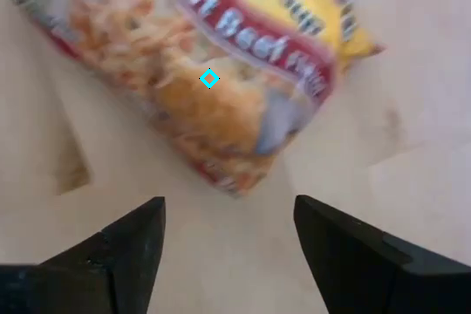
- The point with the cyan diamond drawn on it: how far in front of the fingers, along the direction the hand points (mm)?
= 8
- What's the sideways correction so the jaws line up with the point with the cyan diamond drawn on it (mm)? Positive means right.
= -8
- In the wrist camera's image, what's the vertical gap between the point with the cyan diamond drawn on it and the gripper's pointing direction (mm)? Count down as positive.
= -47
